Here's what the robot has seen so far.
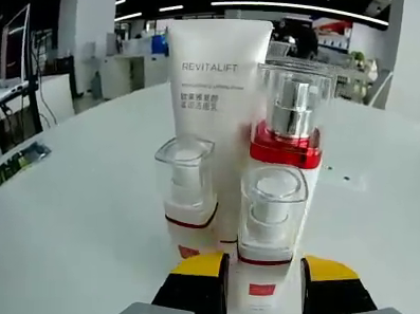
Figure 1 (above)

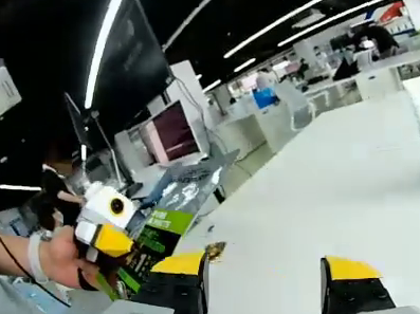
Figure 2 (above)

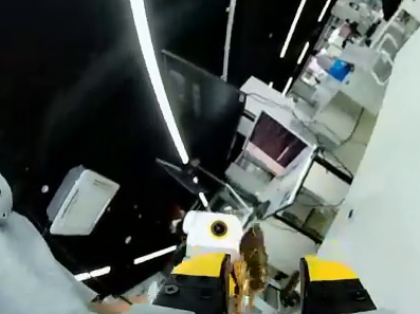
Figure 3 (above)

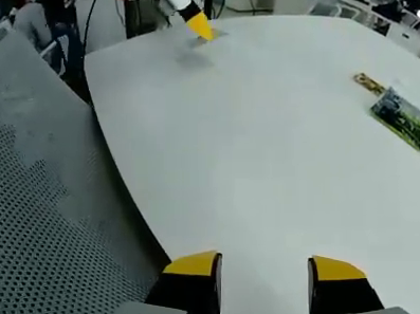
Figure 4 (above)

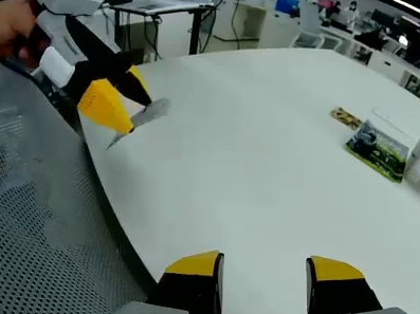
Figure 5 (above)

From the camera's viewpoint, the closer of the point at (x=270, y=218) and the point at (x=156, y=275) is the point at (x=156, y=275).
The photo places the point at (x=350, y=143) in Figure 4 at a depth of twenty-three centimetres.
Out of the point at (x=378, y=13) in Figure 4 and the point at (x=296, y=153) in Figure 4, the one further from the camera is the point at (x=378, y=13) in Figure 4.
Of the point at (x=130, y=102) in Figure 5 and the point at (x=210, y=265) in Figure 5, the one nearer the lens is the point at (x=210, y=265) in Figure 5.
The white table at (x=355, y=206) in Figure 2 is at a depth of thirty-three centimetres.
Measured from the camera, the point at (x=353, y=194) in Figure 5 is twenty-four centimetres away.
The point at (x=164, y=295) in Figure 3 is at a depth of seven centimetres.
